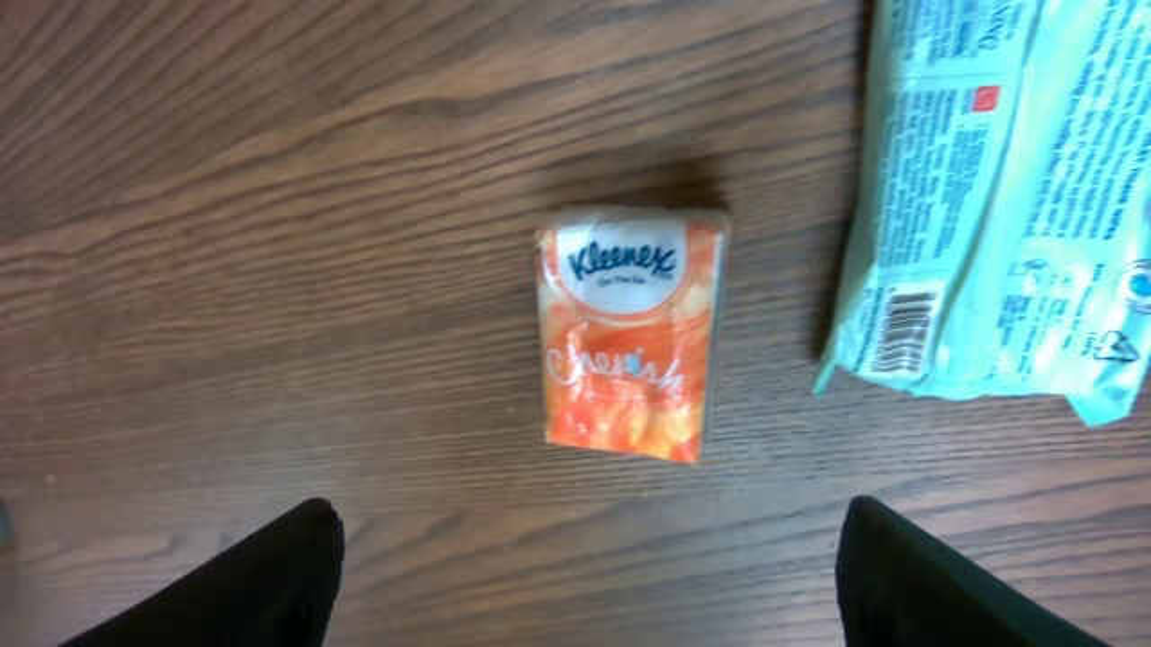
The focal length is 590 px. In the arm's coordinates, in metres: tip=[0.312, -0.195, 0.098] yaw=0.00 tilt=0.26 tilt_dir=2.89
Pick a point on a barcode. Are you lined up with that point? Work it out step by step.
Barcode: pixel (909, 311)
Going straight down, the gripper lands at: (643, 347)
Error right in the picture ≈ 0.067 m
Error up in the picture ≈ 0.015 m
Picture right, in the arm's axes = (cos(yaw), sin(yaw)) = (cos(0.00), sin(0.00)) = (1.000, 0.000)
Picture up, in the arm's axes = (-sin(yaw), cos(yaw)) = (0.000, 1.000)
Move = error right × picture right + error up × picture up = 0.067 × (1.000, 0.000) + 0.015 × (0.000, 1.000) = (0.067, 0.015) m
Goal = tip + move = (0.312, -0.195) + (0.067, 0.015) = (0.379, -0.180) m
Length of the move = √(0.067² + 0.015²) = 0.069 m
Lined up (within 0.02 m)? 0.069 ≥ 0.02, so no
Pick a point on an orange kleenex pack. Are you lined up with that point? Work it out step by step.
Orange kleenex pack: pixel (630, 275)
Going straight down, the gripper lands at: (643, 347)
Error right in the picture ≈ -0.004 m
Error up in the picture ≈ 0.020 m
Picture right, in the arm's axes = (cos(yaw), sin(yaw)) = (cos(0.00), sin(0.00)) = (1.000, 0.000)
Picture up, in the arm's axes = (-sin(yaw), cos(yaw)) = (0.000, 1.000)
Move = error right × picture right + error up × picture up = -0.004 × (1.000, 0.000) + 0.020 × (0.000, 1.000) = (-0.004, 0.020) m
Goal = tip + move = (0.312, -0.195) + (-0.004, 0.020) = (0.308, -0.175) m
Length of the move = √((-0.004)² + 0.020²) = 0.02040 m
Lined up (within 0.02 m)? 0.02040 ≥ 0.02, so no
